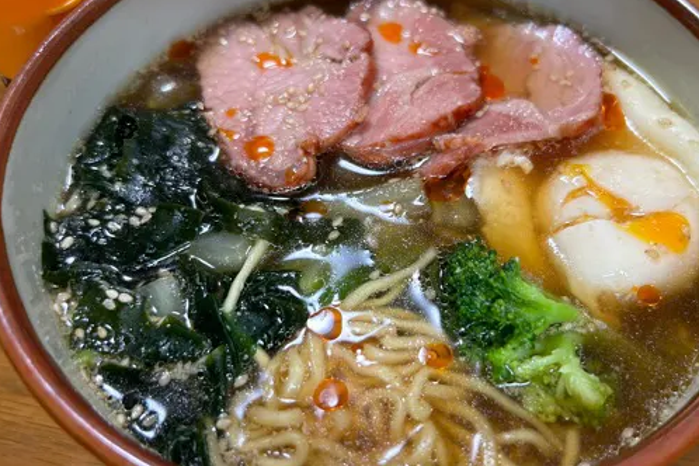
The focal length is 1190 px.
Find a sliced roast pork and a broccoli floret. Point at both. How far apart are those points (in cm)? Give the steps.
Sliced roast pork: pixel (541, 87), depth ≈ 30.6 cm
Broccoli floret: pixel (518, 334), depth ≈ 25.9 cm
Gap in the image plane ≈ 6.1 cm
Depth gap = 30.6 - 25.9 = 4.7 cm
Total distance = √(gap in the image plane² + depth gap²) = √(6.1² + 4.7²) = 7.7 cm
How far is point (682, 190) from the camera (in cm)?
28.1
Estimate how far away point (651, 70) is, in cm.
30.4
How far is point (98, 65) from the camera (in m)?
0.288
